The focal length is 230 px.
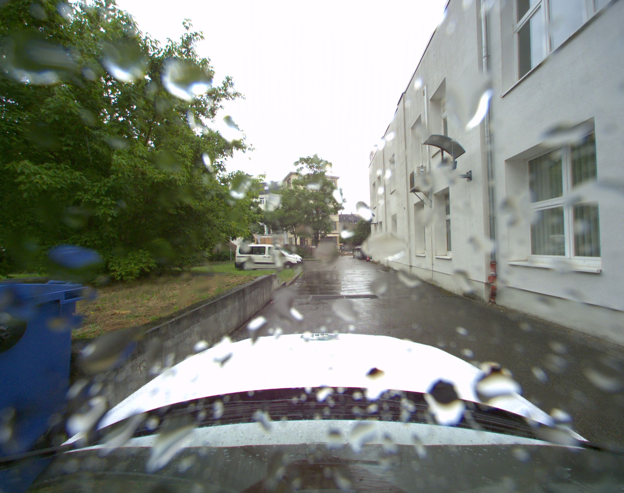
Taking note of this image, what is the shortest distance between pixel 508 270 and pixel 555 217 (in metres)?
1.35

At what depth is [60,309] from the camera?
1.76 meters

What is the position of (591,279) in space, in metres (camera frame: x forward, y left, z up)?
(3.55, -4.18, -0.52)

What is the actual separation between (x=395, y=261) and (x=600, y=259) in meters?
10.6

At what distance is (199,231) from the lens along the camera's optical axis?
21.8 ft

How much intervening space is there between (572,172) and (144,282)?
31.5ft

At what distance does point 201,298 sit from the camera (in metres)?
3.84

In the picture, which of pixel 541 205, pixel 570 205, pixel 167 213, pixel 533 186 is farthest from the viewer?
pixel 167 213

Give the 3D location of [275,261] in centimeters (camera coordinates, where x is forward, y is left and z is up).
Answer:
(1607, 282, -111)

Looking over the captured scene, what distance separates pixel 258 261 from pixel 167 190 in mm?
10594

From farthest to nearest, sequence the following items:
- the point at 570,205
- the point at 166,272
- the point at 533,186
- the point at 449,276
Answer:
the point at 166,272 → the point at 449,276 → the point at 533,186 → the point at 570,205

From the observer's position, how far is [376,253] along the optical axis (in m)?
19.8

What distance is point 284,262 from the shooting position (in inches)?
643

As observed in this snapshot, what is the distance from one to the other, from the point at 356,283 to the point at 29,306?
29.9 ft

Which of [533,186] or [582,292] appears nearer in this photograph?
[582,292]

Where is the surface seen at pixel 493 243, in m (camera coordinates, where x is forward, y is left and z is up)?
(5.59, -4.24, 0.05)

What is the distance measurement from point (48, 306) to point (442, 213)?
31.7 feet

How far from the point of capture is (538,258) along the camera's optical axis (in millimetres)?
4941

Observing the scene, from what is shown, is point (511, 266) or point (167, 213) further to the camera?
point (167, 213)

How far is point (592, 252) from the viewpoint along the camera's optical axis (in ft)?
11.8

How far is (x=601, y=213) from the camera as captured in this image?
11.2 feet

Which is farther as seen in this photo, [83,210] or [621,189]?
[83,210]

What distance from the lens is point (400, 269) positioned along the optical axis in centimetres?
1296
